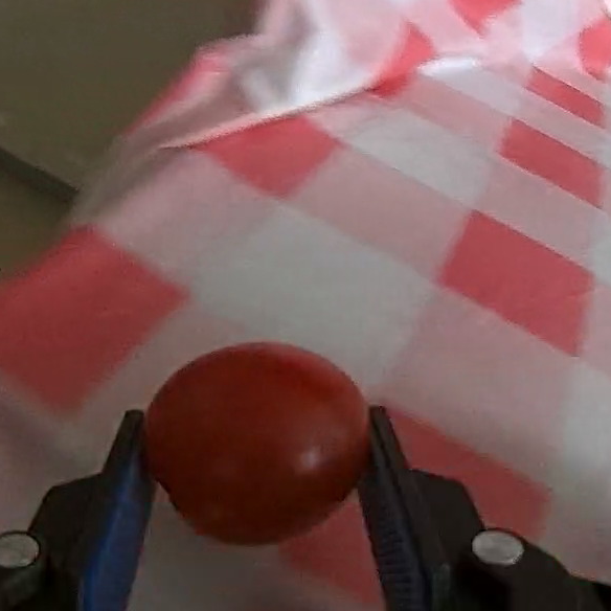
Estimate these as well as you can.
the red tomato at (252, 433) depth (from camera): 10cm
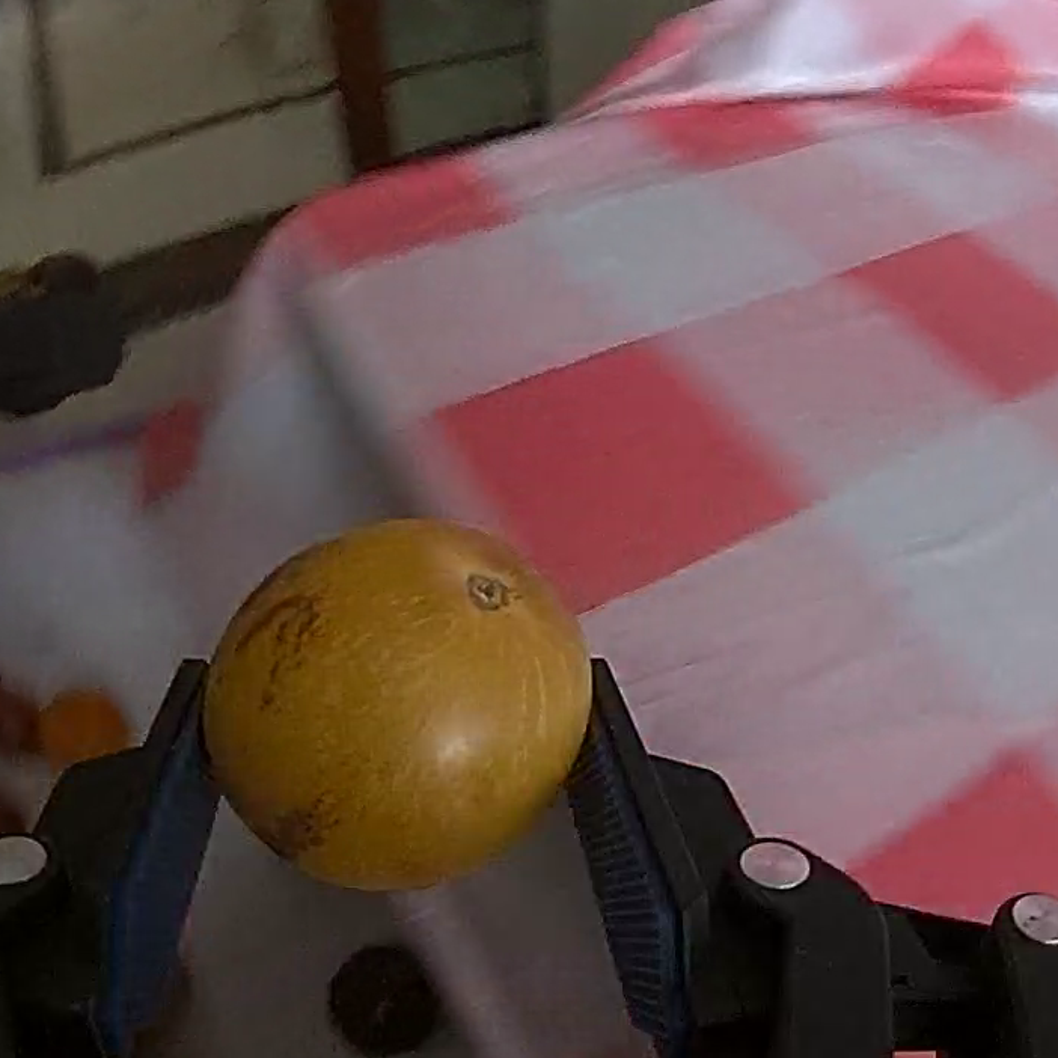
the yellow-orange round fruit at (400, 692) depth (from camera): 9cm
